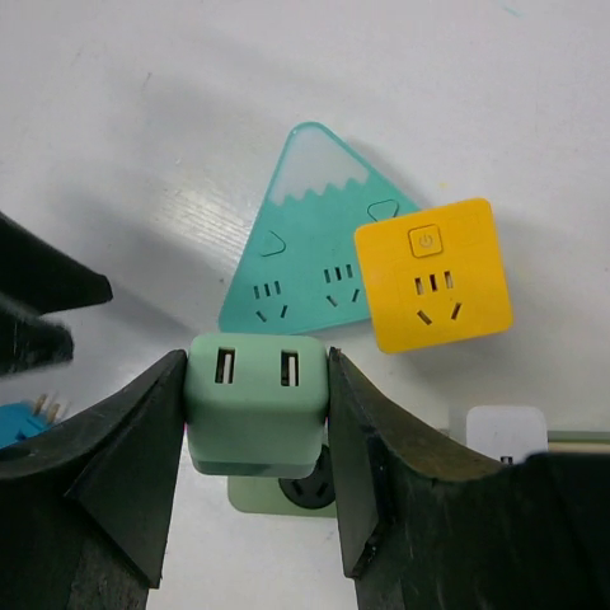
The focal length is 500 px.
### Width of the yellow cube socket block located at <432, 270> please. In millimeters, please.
Approx. 58 millimeters

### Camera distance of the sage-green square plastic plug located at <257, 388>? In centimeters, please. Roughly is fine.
Approx. 13 centimeters

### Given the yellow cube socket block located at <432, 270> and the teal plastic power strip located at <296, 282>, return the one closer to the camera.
The yellow cube socket block

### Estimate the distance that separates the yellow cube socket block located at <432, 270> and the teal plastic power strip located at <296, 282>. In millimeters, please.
Approx. 89 millimeters

